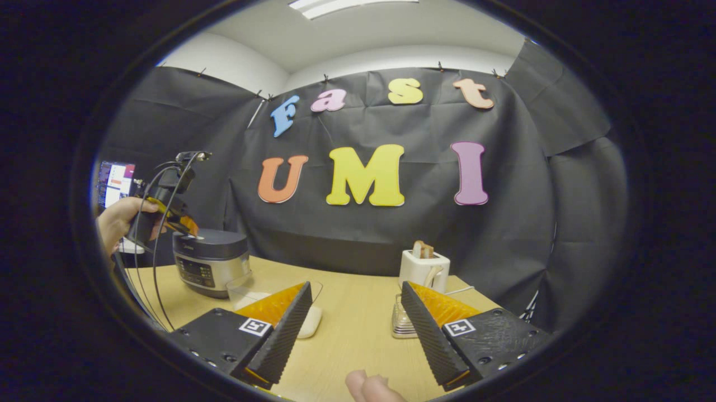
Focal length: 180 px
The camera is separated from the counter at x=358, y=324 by 14.9 inches.
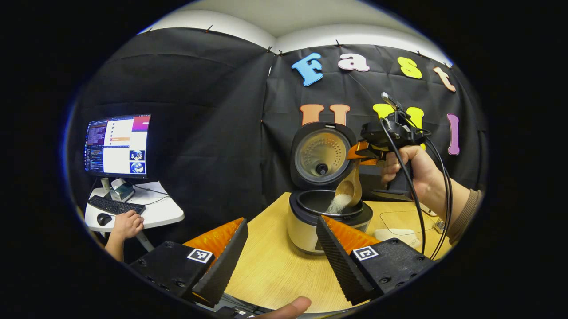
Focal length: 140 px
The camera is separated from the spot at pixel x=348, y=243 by 3.2 inches.
